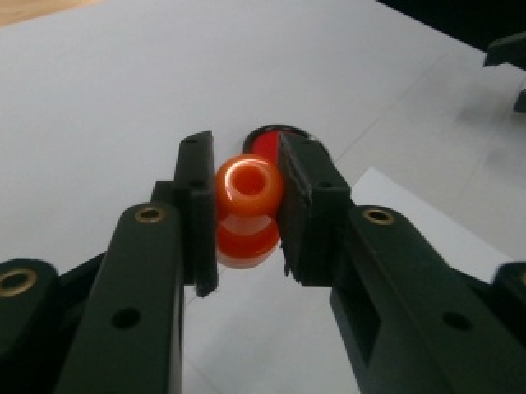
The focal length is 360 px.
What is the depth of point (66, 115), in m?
0.261
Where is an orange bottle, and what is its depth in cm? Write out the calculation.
Location: (247, 176)
Opposite edges: (249, 155), (249, 266)
Apparent size = 266 - 155 = 111 px
True size ~ 3.5 cm
Depth = focal length * true size / apparent size = 360 * 3.5 / 111 = 11.4 cm
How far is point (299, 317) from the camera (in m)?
0.197
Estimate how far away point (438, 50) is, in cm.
45.1
